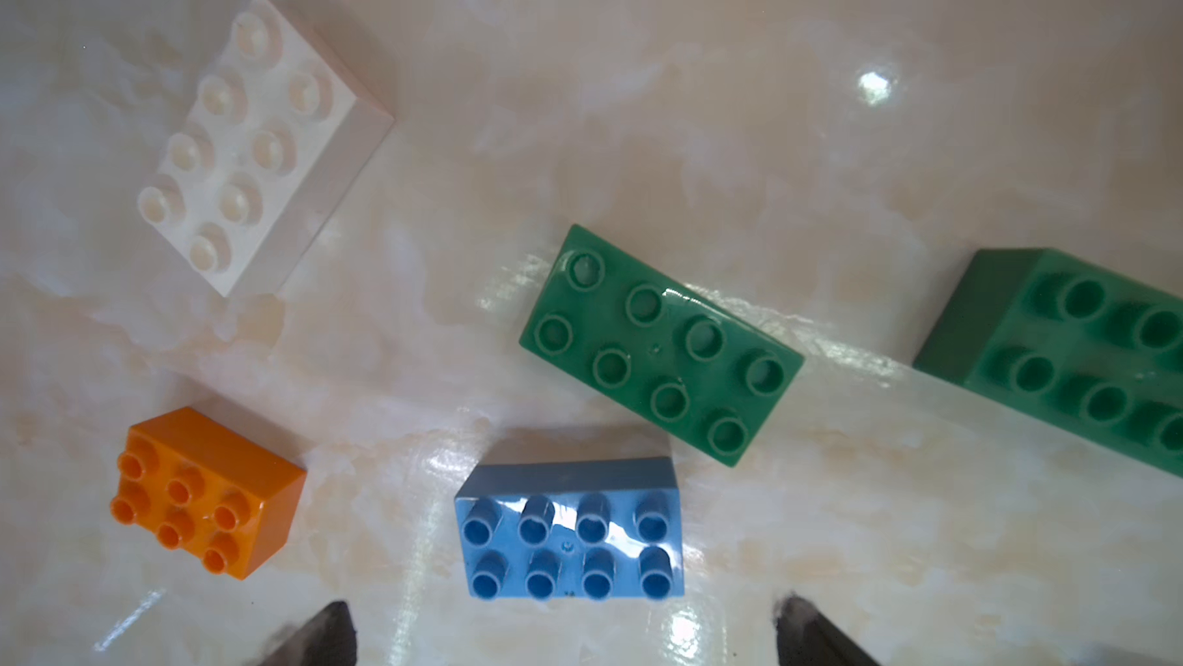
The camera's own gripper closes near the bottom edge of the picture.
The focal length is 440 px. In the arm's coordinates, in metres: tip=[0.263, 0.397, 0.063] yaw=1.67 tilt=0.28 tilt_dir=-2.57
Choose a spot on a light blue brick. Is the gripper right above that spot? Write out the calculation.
Light blue brick: pixel (568, 534)
Going straight down, the gripper lands at: (576, 550)
Error right in the image ≈ -0.003 m
Error up in the image ≈ 0.004 m
Image right, in the arm's axes = (cos(yaw), sin(yaw)) = (cos(1.67), sin(1.67)) = (-0.099, 0.995)
Image up, in the arm's axes = (-sin(yaw), cos(yaw)) = (-0.995, -0.099)
Move = error right × image right + error up × image up = -0.003 × (-0.099, 0.995) + 0.004 × (-0.995, -0.099) = (-0.004, -0.003) m
Target = tip + move = (0.263, 0.397) + (-0.004, -0.003) = (0.259, 0.394) m
Distance to move = √((-0.004)² + (-0.003)²) = 0.005 m
Lined up (within 0.02 m)? 0.005 < 0.02, so yes
